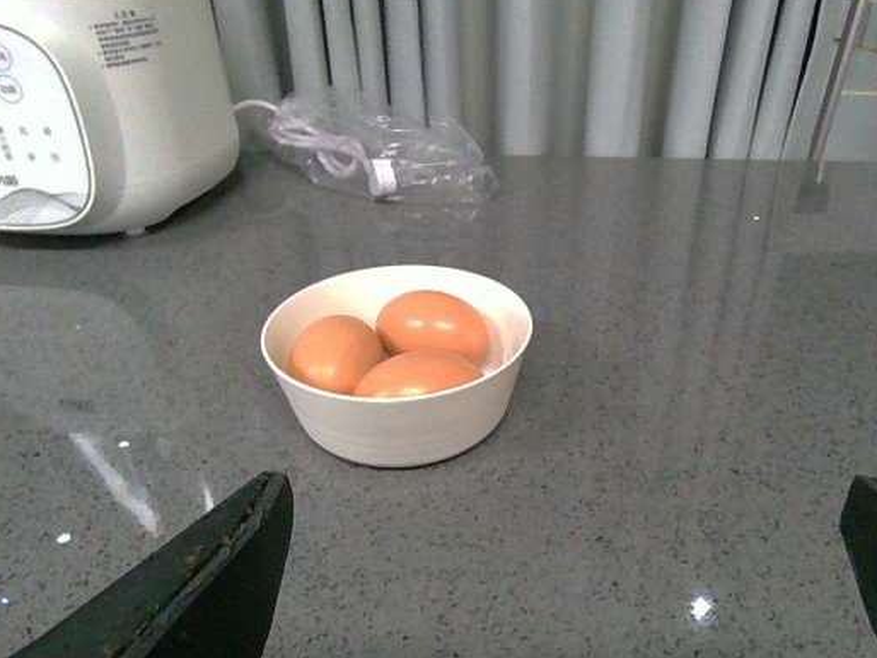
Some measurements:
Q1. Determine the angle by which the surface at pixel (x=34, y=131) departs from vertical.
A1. Roughly 1 degree.

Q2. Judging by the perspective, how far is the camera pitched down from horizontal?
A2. Roughly 30 degrees.

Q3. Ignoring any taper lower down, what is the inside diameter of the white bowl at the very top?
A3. Roughly 4.4 inches.

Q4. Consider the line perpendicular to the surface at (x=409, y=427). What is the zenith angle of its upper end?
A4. Roughly 75 degrees.

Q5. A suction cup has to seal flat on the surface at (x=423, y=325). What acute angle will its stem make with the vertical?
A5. Roughly 35 degrees.

